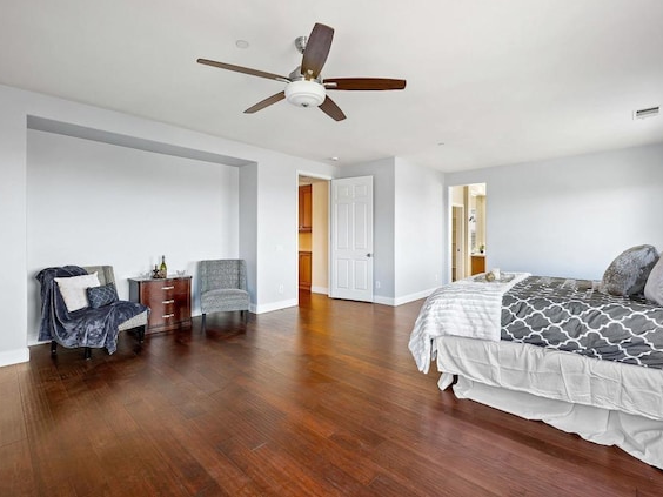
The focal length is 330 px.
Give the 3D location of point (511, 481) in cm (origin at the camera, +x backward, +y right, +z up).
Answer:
(-163, 90, -116)

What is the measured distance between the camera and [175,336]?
165 inches

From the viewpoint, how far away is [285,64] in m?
2.79

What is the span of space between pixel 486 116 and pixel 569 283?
210cm

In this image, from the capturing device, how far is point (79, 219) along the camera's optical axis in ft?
13.6

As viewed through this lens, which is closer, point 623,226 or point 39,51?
point 39,51

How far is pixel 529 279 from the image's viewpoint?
3470mm

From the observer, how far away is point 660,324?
6.02 feet

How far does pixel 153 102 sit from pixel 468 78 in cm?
322

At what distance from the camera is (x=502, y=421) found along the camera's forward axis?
219 cm

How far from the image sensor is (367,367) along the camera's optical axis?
10.2 feet

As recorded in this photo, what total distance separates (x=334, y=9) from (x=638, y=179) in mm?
5798

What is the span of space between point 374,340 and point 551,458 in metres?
2.28

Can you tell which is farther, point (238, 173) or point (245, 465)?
point (238, 173)

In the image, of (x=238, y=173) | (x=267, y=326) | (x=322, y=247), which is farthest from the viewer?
(x=322, y=247)

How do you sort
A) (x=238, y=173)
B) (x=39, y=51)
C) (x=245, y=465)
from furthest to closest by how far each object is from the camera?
1. (x=238, y=173)
2. (x=39, y=51)
3. (x=245, y=465)

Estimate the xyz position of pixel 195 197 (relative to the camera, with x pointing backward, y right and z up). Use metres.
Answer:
(-5.22, -2.10, 0.78)

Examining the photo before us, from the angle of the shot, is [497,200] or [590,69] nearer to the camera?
[590,69]

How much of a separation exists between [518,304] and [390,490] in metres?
1.49

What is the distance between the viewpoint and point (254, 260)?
212 inches

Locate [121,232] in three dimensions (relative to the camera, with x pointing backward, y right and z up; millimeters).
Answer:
(-4499, -2783, 218)

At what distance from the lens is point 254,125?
4.27 metres

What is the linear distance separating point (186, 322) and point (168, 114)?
107 inches
